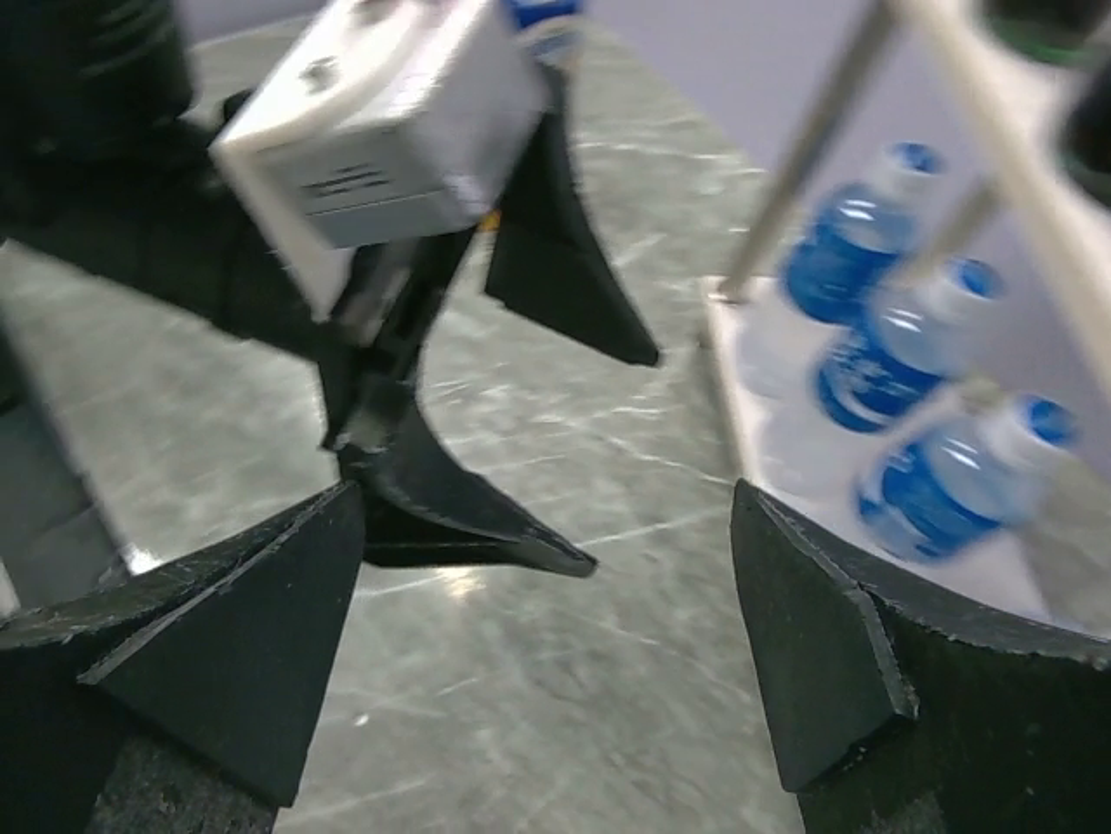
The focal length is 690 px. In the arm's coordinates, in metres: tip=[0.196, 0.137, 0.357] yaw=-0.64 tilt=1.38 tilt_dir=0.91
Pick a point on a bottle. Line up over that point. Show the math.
Bottle: pixel (974, 476)
Going straight down, the gripper lands at: (496, 693)
Offset right in the picture ≈ 0.206 m
Offset up in the picture ≈ 0.070 m
Picture right, in the arm's axes = (cos(yaw), sin(yaw)) = (cos(-0.64), sin(-0.64)) = (0.802, -0.597)
Picture up, in the arm's axes = (-sin(yaw), cos(yaw)) = (0.597, 0.802)
Move = offset right × picture right + offset up × picture up = 0.206 × (0.802, -0.597) + 0.070 × (0.597, 0.802) = (0.207, -0.067) m
New position = tip + move = (0.196, 0.137) + (0.207, -0.067) = (0.403, 0.070) m
Distance to move = √(0.207² + (-0.067)²) = 0.218 m
Lined up before moving (within 0.02 m)? 0.218 ≥ 0.02, so no
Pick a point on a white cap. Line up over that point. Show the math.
White cap: pixel (1028, 435)
Going straight down, the gripper lands at: (496, 693)
Offset right in the picture ≈ 0.214 m
Offset up in the picture ≈ 0.077 m
Picture right, in the arm's axes = (cos(yaw), sin(yaw)) = (cos(-0.64), sin(-0.64)) = (0.802, -0.597)
Picture up, in the arm's axes = (-sin(yaw), cos(yaw)) = (0.597, 0.802)
Move = offset right × picture right + offset up × picture up = 0.214 × (0.802, -0.597) + 0.077 × (0.597, 0.802) = (0.218, -0.066) m
New position = tip + move = (0.196, 0.137) + (0.218, -0.066) = (0.414, 0.071) m
Distance to move = √(0.218² + (-0.066)²) = 0.228 m
Lined up before moving (within 0.02 m)? 0.228 ≥ 0.02, so no
